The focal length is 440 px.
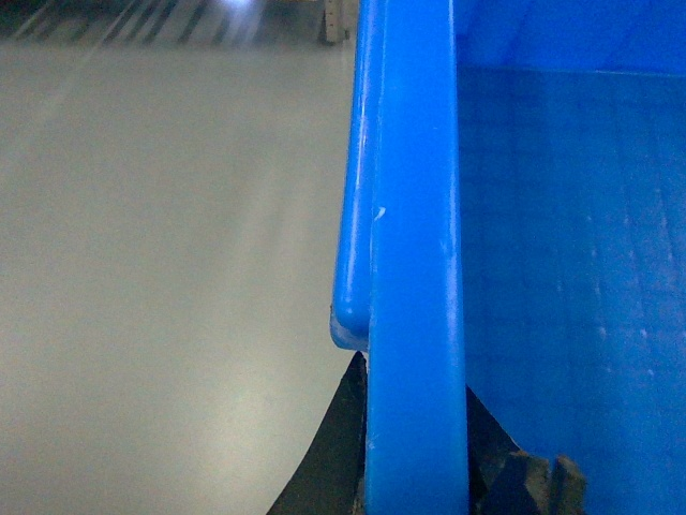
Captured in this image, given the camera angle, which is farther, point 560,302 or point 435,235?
point 560,302

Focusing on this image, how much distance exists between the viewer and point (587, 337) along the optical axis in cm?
22.2

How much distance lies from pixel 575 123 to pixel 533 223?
0.236 ft

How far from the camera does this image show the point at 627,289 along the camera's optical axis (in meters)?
0.230

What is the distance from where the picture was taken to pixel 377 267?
0.068 meters

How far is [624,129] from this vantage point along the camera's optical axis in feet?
0.847

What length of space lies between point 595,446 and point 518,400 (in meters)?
0.042

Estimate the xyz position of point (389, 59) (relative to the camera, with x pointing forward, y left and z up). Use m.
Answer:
(0.082, -0.007, 0.039)

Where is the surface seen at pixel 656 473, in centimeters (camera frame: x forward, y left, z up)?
(20.4, -14.5, -9.9)

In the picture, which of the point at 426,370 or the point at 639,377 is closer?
the point at 426,370

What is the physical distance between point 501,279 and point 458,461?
0.599 ft

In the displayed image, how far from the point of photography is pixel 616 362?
220 millimetres

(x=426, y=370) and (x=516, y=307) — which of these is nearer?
(x=426, y=370)

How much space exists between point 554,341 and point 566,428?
4.2 centimetres

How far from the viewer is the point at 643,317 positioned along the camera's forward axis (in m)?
0.227

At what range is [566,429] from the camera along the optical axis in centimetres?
20.9

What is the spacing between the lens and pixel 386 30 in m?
0.085
